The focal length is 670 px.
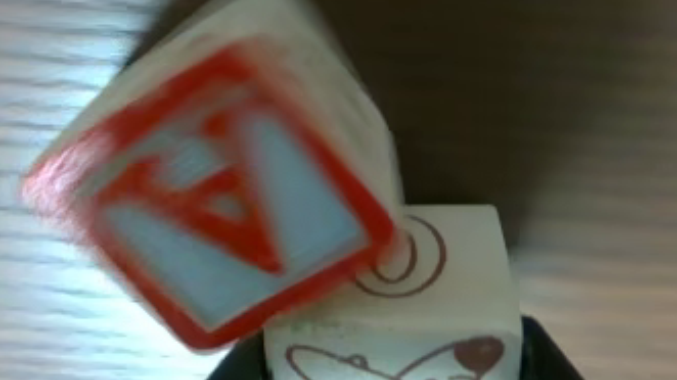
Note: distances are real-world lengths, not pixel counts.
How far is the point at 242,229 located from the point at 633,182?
64mm

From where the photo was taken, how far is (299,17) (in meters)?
0.09

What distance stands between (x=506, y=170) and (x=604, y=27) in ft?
0.08

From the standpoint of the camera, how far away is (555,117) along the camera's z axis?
9.7 cm

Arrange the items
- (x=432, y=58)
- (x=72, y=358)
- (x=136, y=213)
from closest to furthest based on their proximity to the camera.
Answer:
(x=136, y=213) < (x=432, y=58) < (x=72, y=358)

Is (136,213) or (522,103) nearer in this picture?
(136,213)

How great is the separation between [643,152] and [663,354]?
0.137ft

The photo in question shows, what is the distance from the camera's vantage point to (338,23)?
91 millimetres

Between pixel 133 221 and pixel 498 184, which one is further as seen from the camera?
pixel 498 184

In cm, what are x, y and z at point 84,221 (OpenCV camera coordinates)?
(-2.7, 0.3, 7.2)

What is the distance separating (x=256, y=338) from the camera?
0.09 metres

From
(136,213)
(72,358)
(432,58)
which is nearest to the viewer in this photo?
(136,213)

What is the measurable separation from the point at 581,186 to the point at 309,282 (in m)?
0.05

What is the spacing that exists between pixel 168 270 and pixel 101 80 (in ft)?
0.12

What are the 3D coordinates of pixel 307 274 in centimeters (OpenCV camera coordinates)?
(-0.3, 0.9, 7.2)

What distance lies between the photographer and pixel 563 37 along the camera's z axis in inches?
3.58

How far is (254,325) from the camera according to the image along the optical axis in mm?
77

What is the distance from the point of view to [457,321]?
7.7 centimetres

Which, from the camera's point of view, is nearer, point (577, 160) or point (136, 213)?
point (136, 213)

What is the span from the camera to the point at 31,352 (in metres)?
0.12

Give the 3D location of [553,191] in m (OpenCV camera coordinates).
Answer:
(0.034, 0.000, 0.103)

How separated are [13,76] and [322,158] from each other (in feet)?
0.18

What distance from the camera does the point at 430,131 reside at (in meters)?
0.10
